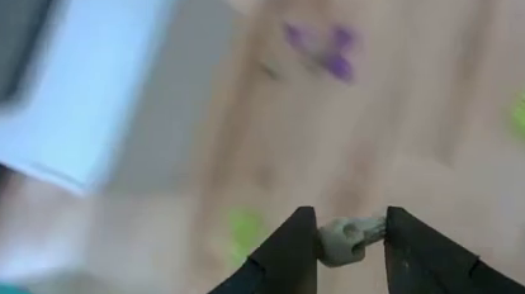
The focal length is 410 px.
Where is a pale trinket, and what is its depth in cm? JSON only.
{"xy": [344, 238], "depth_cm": 11.0}
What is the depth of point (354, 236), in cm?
11.0
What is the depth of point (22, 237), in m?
0.377
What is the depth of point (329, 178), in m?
0.292
